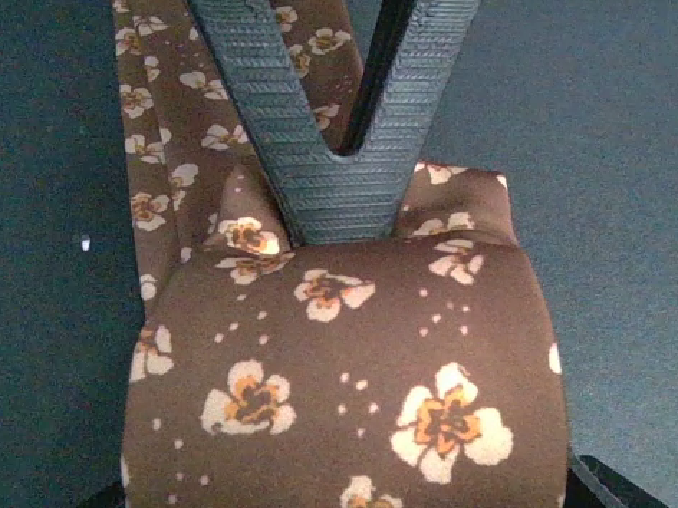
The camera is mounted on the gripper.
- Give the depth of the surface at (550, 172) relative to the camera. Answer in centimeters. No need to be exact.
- 14 centimeters
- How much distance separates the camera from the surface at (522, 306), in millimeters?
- 71 millimeters
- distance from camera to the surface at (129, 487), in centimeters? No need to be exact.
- 6 centimeters
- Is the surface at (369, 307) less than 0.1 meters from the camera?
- yes
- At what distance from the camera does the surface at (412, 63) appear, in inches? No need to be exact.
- 3 inches
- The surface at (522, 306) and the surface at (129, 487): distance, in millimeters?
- 52 millimeters
